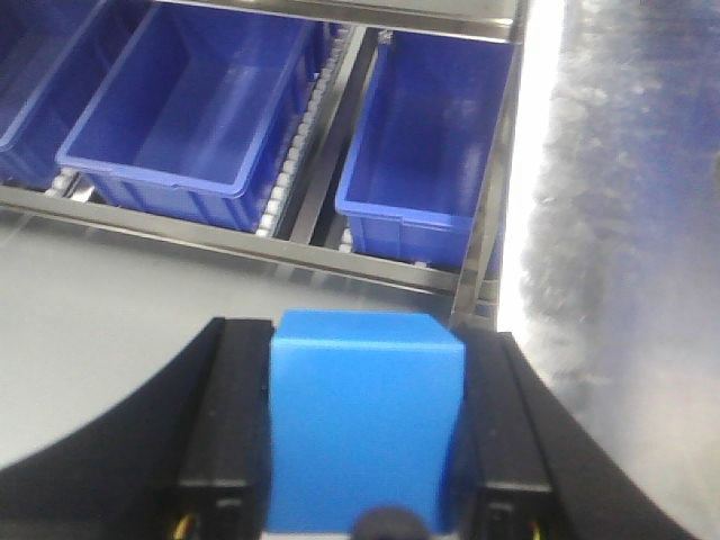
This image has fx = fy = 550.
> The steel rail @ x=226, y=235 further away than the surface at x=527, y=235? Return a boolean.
true
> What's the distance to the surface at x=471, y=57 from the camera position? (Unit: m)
0.984 m
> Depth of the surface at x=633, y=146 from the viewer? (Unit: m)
0.333 m
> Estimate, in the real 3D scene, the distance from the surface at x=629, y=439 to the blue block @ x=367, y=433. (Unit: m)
0.209 m
